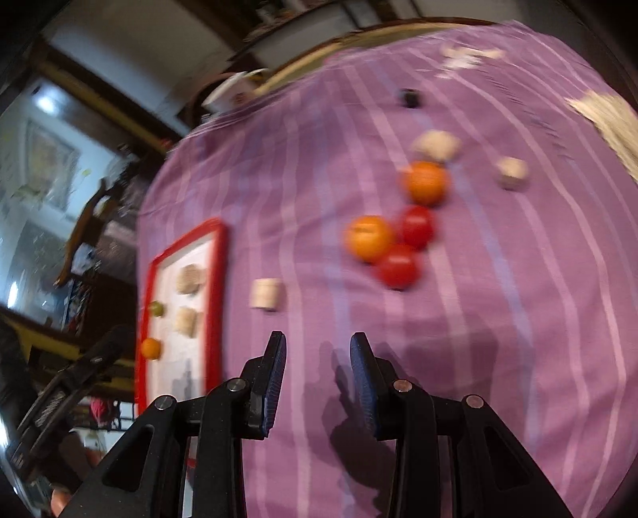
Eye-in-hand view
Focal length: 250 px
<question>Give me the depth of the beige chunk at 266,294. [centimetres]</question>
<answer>20.9 centimetres.</answer>
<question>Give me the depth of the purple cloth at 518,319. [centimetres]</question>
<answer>11.4 centimetres.</answer>
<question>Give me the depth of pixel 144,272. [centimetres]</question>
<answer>41.5 centimetres.</answer>
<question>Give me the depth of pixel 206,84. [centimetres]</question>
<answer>116.8 centimetres.</answer>
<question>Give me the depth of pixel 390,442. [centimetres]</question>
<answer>13.1 centimetres.</answer>
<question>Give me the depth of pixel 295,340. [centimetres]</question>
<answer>19.9 centimetres.</answer>
